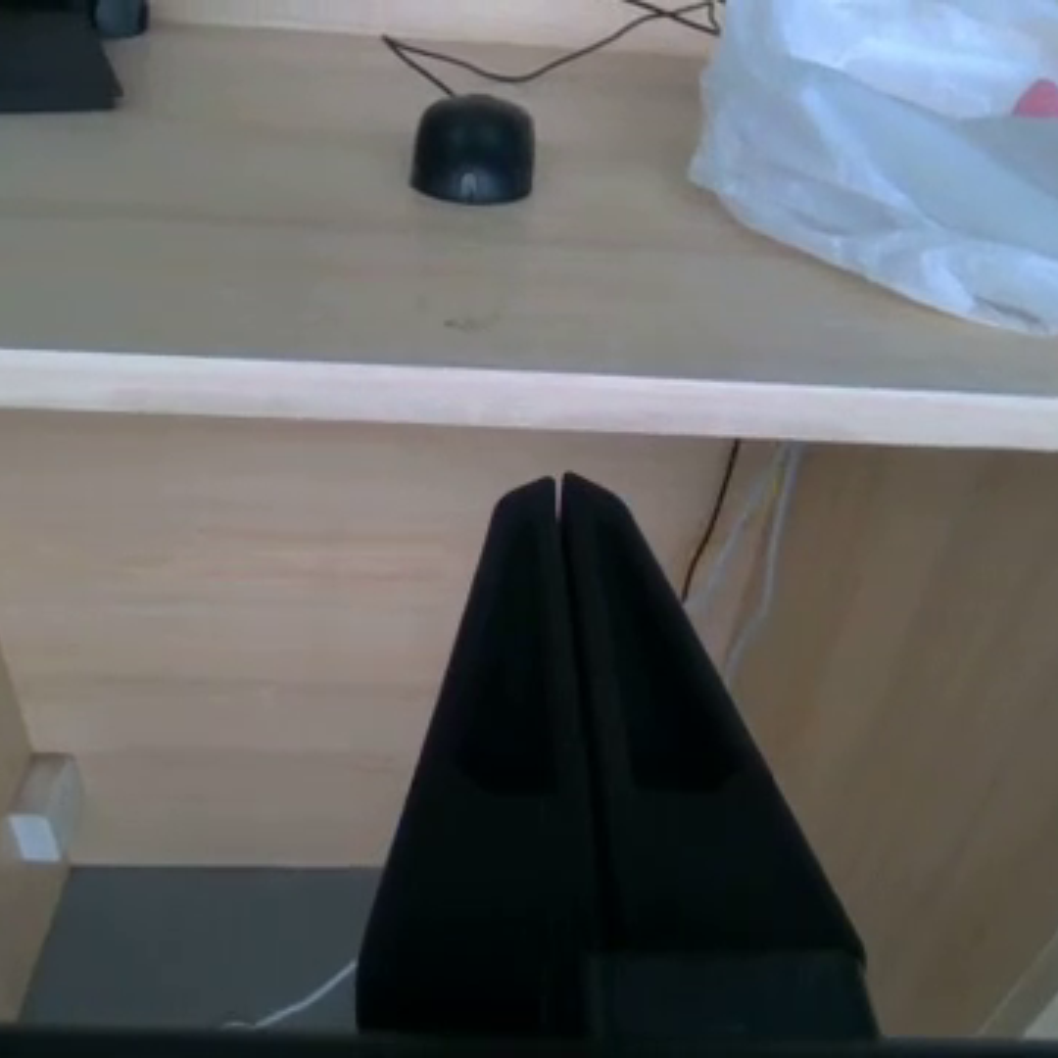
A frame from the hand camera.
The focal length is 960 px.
Operator: how wide the mouse is? Say it as you would aloud.
Robot: five centimetres
